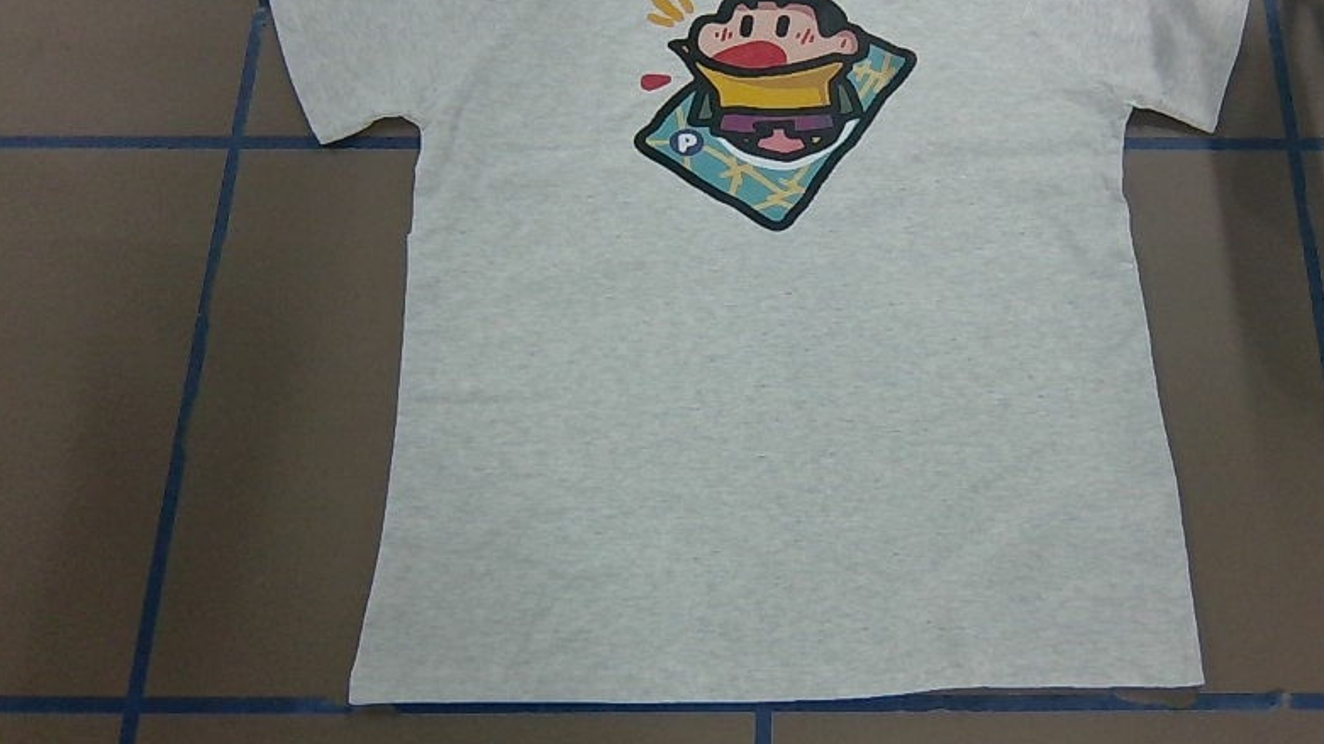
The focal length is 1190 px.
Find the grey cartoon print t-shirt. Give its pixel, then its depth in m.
(773, 317), 0.847 m
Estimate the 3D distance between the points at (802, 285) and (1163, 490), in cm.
28.6
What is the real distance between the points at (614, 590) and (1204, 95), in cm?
57.1
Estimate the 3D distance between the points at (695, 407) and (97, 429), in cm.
41.2
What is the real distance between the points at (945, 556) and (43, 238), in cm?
68.5
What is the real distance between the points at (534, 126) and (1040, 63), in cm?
39.2
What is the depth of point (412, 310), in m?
0.850
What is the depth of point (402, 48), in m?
0.922
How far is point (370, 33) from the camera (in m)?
0.928
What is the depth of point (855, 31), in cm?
93.1
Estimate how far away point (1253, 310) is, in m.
0.855
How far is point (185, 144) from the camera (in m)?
0.893
